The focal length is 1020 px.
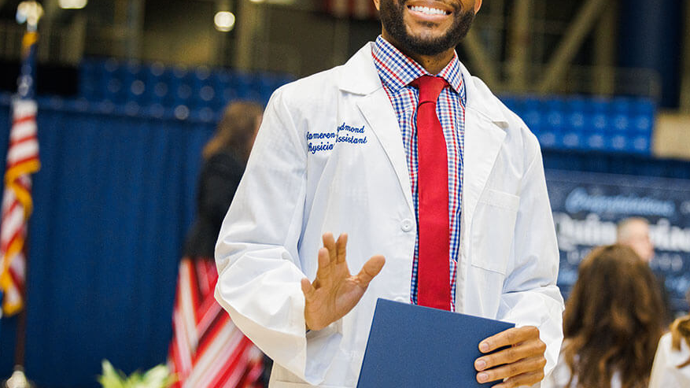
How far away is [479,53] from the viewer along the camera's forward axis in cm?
1702

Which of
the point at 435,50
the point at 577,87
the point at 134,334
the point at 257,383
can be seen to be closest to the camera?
the point at 435,50

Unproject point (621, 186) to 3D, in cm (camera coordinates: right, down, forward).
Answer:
(208, -6, 758)

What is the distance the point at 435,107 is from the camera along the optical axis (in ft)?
5.32

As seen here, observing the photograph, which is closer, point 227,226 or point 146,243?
point 227,226

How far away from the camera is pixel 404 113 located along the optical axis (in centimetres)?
160

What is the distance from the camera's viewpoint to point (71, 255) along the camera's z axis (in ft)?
22.9

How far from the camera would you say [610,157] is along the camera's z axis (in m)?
8.85

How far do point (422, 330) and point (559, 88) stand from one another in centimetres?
1661

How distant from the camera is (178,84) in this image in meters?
13.8

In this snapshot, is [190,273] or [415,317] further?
[190,273]

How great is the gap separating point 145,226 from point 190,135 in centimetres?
73

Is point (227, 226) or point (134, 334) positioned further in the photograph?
point (134, 334)

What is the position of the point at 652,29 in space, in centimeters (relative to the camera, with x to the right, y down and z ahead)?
(500, -268, 1637)

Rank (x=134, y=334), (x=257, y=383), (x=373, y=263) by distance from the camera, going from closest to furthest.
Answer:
1. (x=373, y=263)
2. (x=257, y=383)
3. (x=134, y=334)

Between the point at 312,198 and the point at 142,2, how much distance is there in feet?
48.7

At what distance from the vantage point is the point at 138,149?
7226 millimetres

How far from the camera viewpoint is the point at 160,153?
7275 millimetres

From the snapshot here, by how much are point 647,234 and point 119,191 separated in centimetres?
362

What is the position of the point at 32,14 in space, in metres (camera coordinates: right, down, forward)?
(-1.94, -1.12, 6.42)

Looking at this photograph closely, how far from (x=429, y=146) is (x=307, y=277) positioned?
10.8 inches

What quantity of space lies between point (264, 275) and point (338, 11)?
14229 millimetres

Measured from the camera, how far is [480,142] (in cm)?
162
